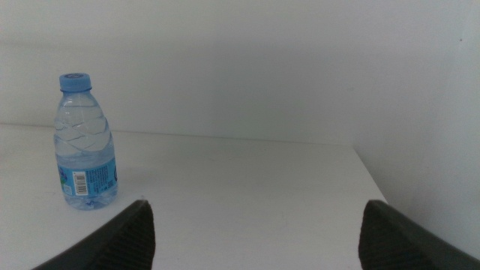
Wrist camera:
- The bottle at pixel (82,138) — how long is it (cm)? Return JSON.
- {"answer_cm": 16.5}
